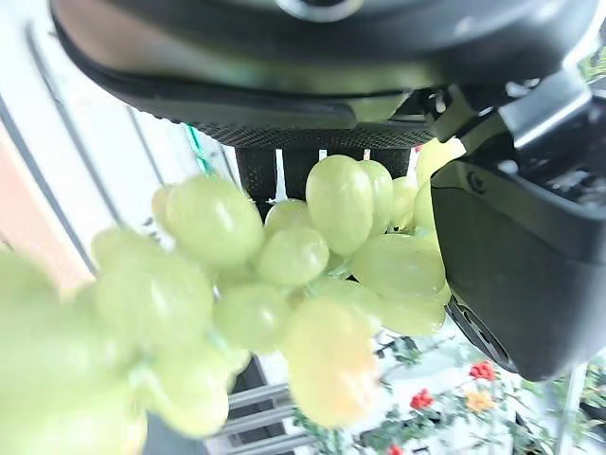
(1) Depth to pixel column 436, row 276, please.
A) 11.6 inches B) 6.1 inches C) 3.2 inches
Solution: C)
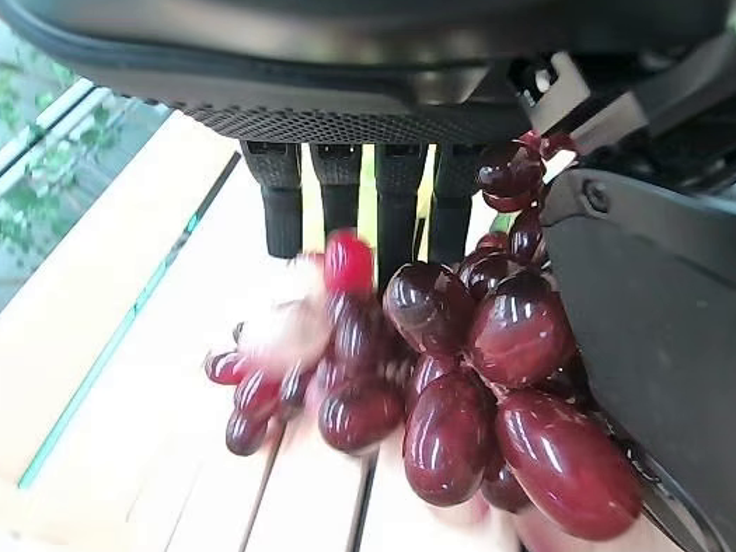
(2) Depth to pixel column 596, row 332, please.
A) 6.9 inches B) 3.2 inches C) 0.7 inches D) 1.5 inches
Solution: B)
